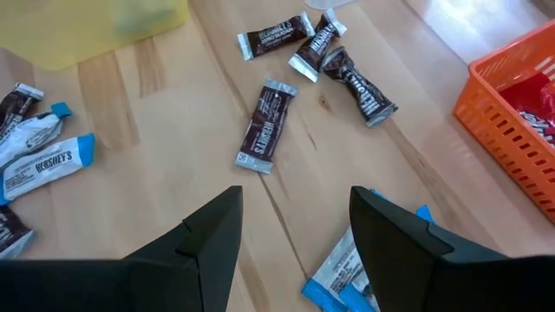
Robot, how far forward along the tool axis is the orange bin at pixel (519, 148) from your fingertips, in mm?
97 mm
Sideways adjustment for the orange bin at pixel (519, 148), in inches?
Right by 6.6 in
